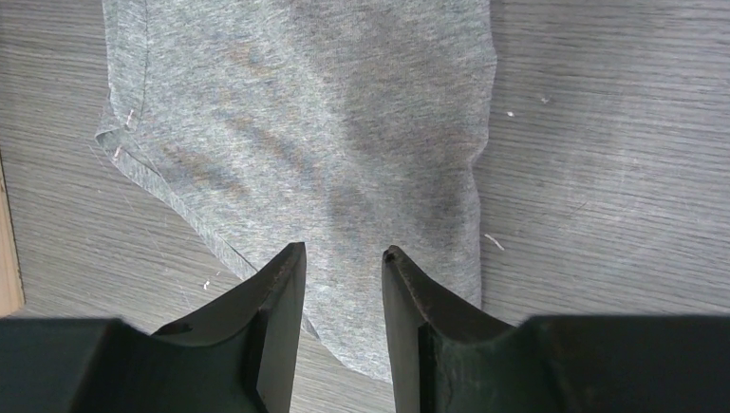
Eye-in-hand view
distance camera the spot at column 294, row 28
Tell me briefly. Answer: Estimated at 16.2 centimetres.
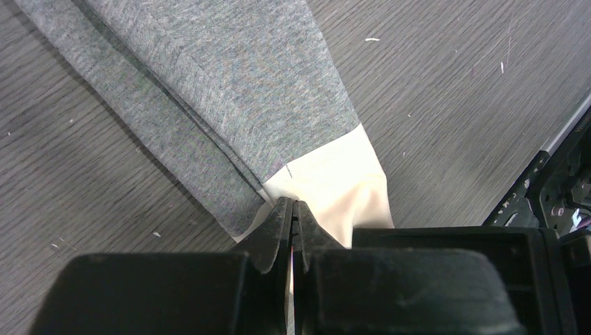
distance camera the spot at column 415, row 47
Tell me briefly. Answer: Estimated at 17.7 centimetres.
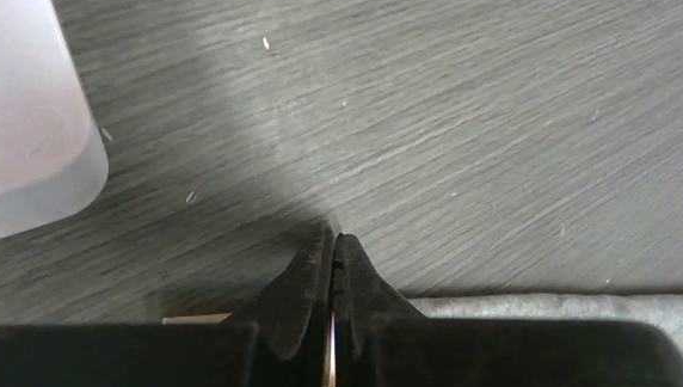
distance camera the spot at column 611, row 56
Tell me briefly. Answer: Estimated at 19.2 centimetres.
